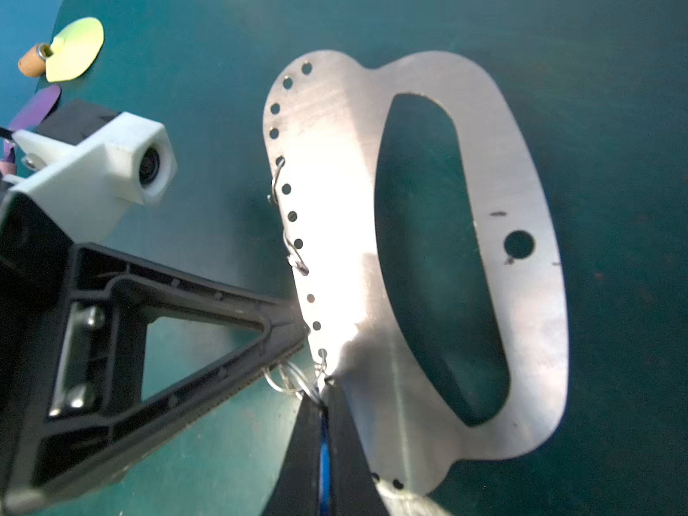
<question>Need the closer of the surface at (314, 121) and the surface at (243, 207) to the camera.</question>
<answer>the surface at (314, 121)</answer>
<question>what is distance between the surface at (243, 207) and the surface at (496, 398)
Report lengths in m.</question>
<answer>0.138 metres</answer>
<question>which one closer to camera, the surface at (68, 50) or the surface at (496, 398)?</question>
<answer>the surface at (496, 398)</answer>
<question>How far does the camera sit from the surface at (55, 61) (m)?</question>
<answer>0.289 metres</answer>
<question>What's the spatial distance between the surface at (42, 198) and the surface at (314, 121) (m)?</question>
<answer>0.096 metres</answer>
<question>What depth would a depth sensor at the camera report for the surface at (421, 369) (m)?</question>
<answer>0.109 metres</answer>
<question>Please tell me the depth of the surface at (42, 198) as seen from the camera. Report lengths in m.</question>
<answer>0.085 metres</answer>
